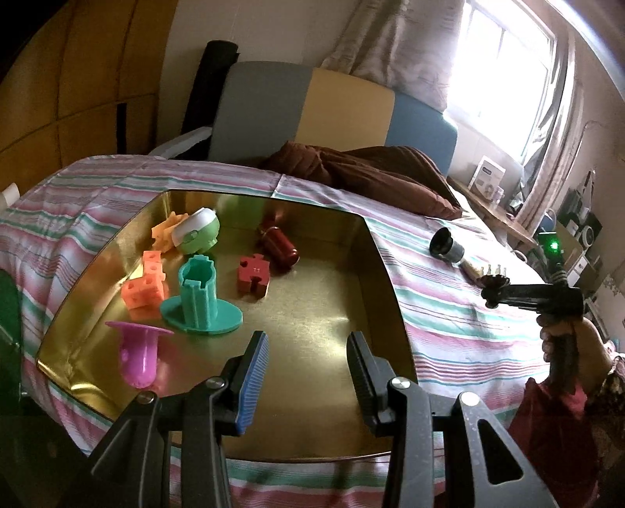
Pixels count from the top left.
> Tell me how far into the scene the teal flanged tube at (199, 297) sits, measured from the camera.
a: 0.06 metres b: 0.25 metres c: 0.16 metres d: 0.10 metres
c
> Distance of pixel (280, 119) from the lens?
a: 1.48 metres b: 0.49 metres c: 0.85 metres d: 0.28 metres
c
> Report the depth value at pixel (275, 213).
a: 0.30 metres b: 0.19 metres
a
> Where along the depth axis is pixel (282, 143), counting from the camera?
a: 0.90 metres b: 0.52 metres
a
> whats closer to the camera the gold tray at (313, 297) or the orange cube block at (143, 287)
a: the orange cube block b: the gold tray
a
